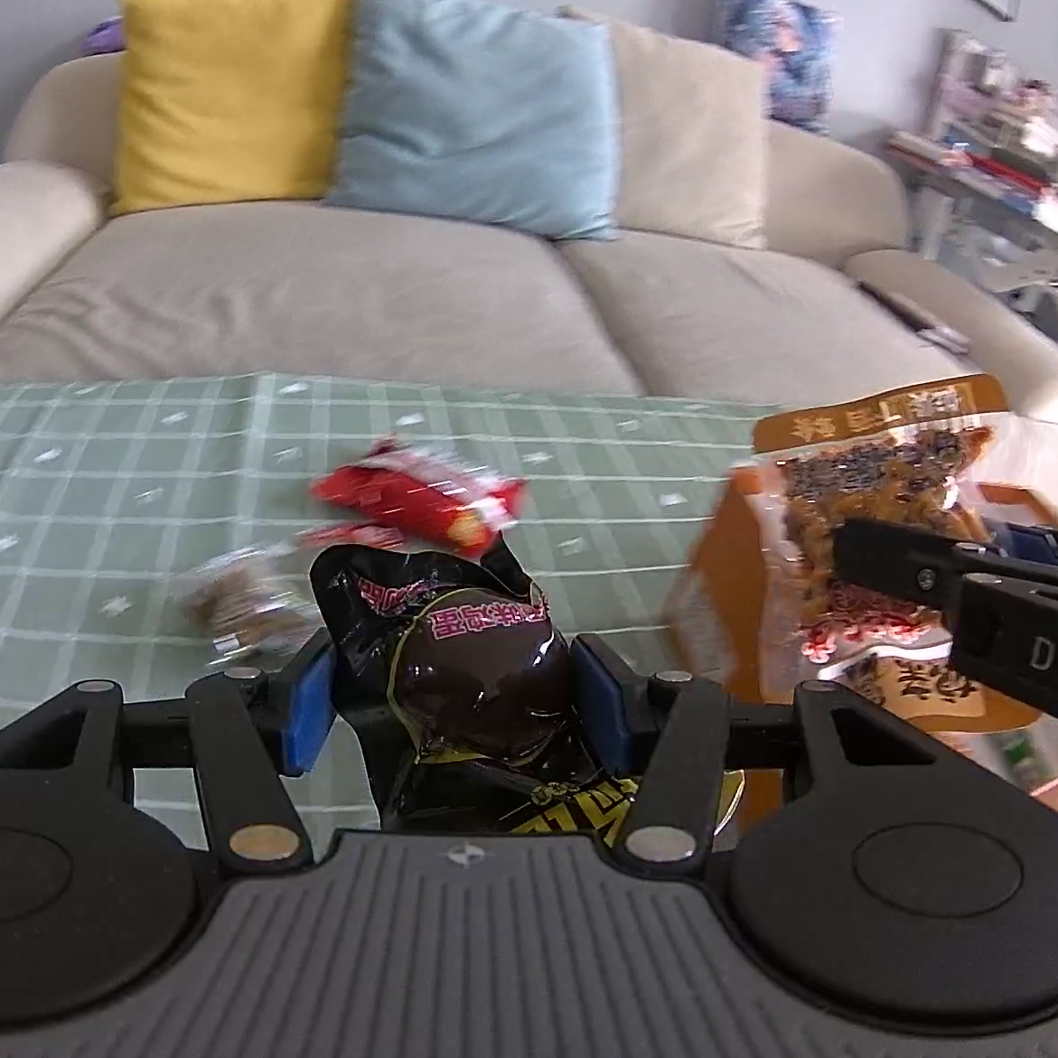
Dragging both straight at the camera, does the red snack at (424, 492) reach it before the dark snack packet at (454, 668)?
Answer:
No.
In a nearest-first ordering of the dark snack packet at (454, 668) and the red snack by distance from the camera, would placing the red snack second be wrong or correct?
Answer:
Correct.
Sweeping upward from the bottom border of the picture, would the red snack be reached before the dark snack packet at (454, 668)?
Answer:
No.
